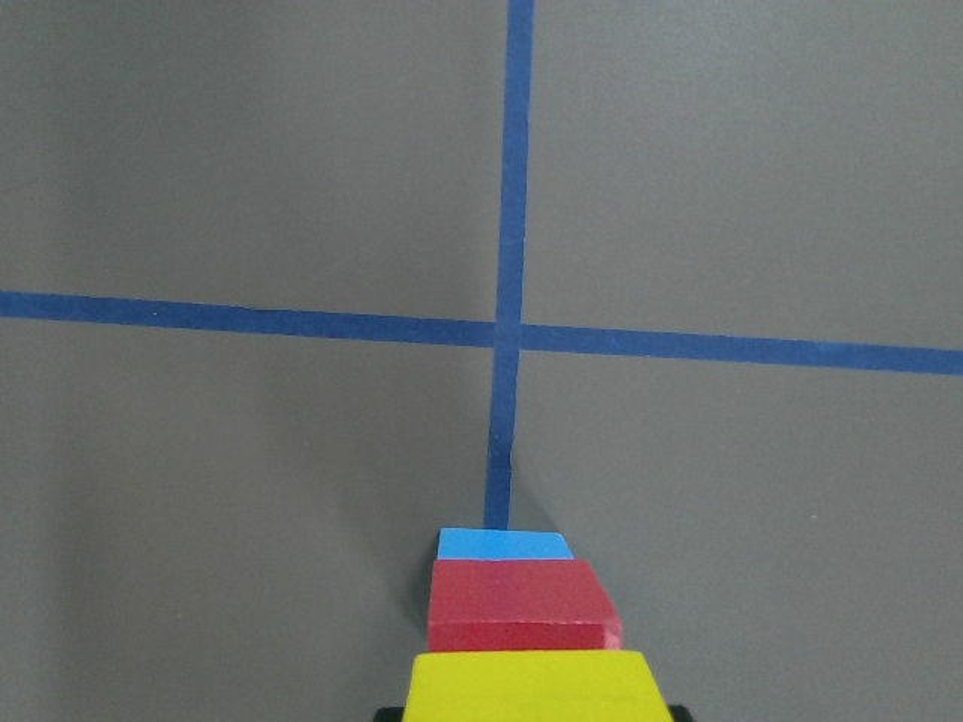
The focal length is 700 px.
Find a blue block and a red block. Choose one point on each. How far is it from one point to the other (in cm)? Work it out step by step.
Blue block: pixel (492, 545), depth ≈ 26.4 cm
Red block: pixel (533, 602), depth ≈ 19.8 cm
Offset in the image plane ≈ 1.0 cm
Depth offset = 26.4 − 19.8 = 6.6 cm
Straight-line distance = √(offset in the image plane² + depth offset²) = √(1.0² + 6.6²) = 6.7 cm
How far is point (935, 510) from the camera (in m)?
0.282
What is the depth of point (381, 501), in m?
0.278
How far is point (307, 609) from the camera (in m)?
0.279
